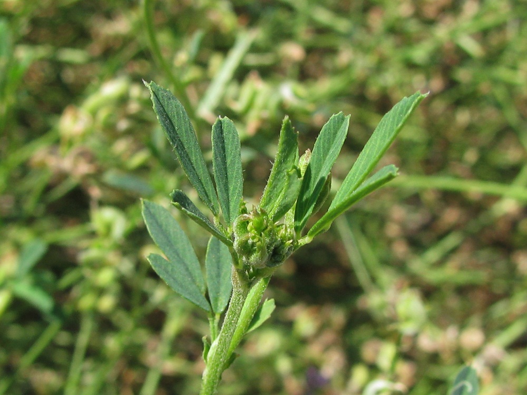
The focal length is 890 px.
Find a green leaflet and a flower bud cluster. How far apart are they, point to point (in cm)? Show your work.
Green leaflet: at (183, 142), depth ≈ 9.9 cm
Flower bud cluster: at (262, 240), depth ≈ 9.4 cm
Offset across the image ≈ 1.4 cm
Depth offset = 9.9 - 9.4 = 0.5 cm
Distance = √(offset across the image² + depth offset²) = √(1.4² + 0.5²) = 1.5 cm
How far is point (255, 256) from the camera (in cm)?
9.5
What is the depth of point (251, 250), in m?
0.095
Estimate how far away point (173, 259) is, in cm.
11.4
